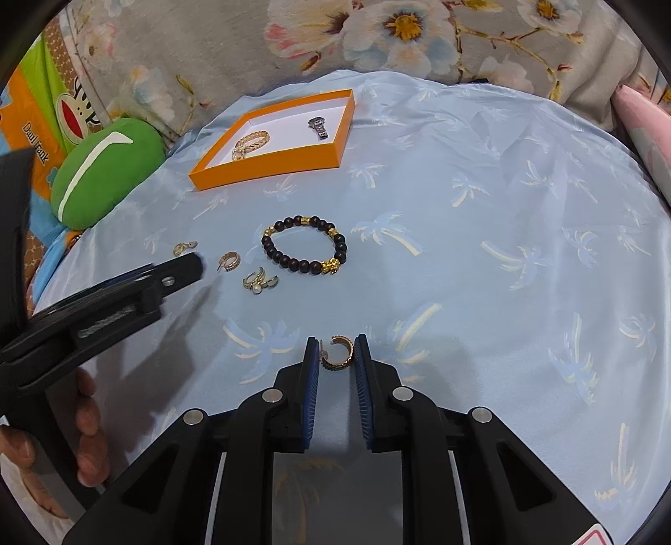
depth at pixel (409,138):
28.1 centimeters
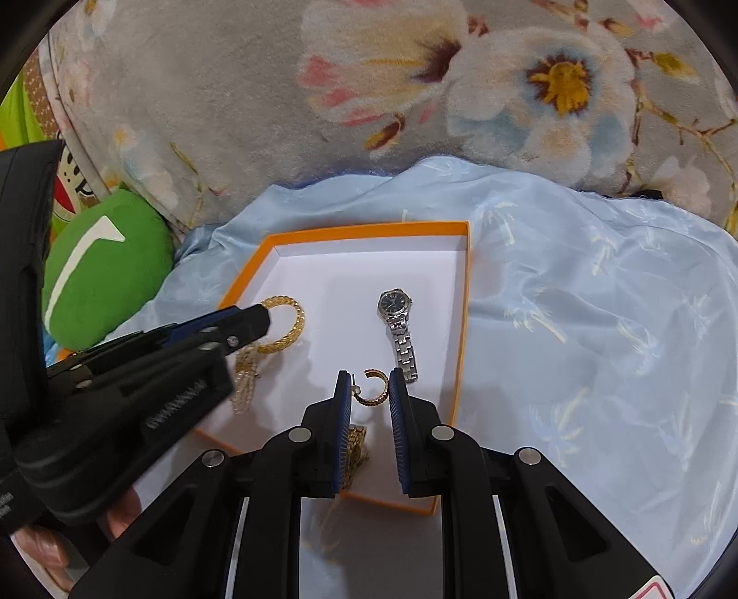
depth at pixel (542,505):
4.4 centimeters
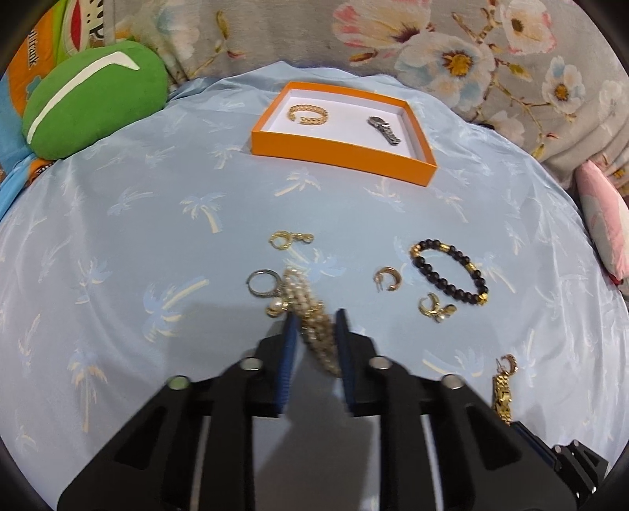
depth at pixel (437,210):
22.8 centimeters
